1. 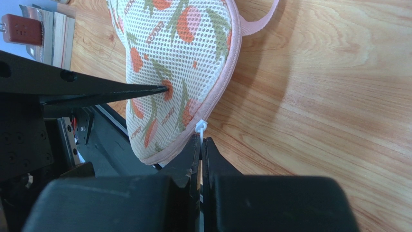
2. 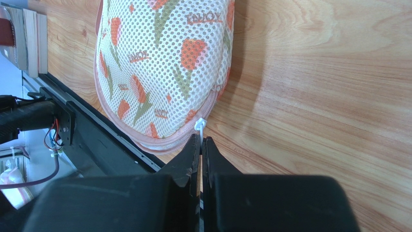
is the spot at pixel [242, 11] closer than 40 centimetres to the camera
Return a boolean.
True
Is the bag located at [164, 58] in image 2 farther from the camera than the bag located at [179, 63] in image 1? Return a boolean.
False
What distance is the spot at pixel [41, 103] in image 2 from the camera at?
About 43.0 centimetres.
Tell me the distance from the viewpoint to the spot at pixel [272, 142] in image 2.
About 16.3 centimetres.
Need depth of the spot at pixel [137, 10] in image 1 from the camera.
About 18.9 centimetres.
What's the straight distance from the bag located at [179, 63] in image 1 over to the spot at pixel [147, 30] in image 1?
About 4.5 centimetres.
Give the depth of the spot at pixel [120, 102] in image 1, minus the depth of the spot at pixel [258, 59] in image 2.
18.6 centimetres.
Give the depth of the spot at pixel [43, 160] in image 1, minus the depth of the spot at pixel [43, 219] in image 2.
9.6 centimetres.
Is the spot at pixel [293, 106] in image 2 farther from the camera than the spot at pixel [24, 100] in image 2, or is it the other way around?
The spot at pixel [24, 100] in image 2.
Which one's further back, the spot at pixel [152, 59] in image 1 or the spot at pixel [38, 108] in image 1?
The spot at pixel [152, 59] in image 1.
